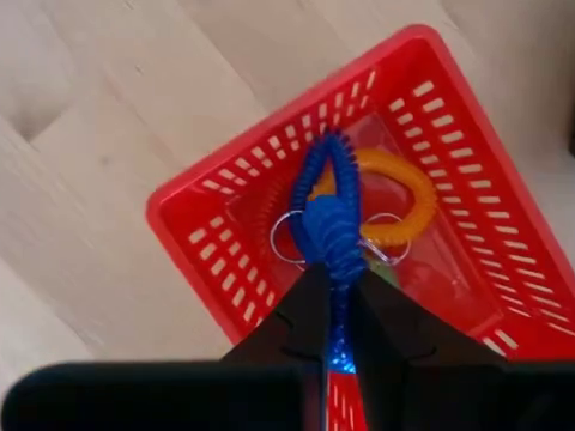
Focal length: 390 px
The range from the camera to the red basket at (403, 216) is 18.2 cm.
The estimated depth of the spot at (566, 199) from the camera is 18.5 cm.
The distance from the camera to the spot at (428, 222) is 17.3 cm.
Seen from the camera, the spot at (243, 111) lies at a depth of 17.9 cm.
Of the spot at (355, 259) and the spot at (77, 337), the one with the larger depth is the spot at (77, 337).
The range from the camera to the spot at (62, 107) is 17.9 cm.
The estimated depth of the spot at (188, 329) from the camera is 19.1 cm.
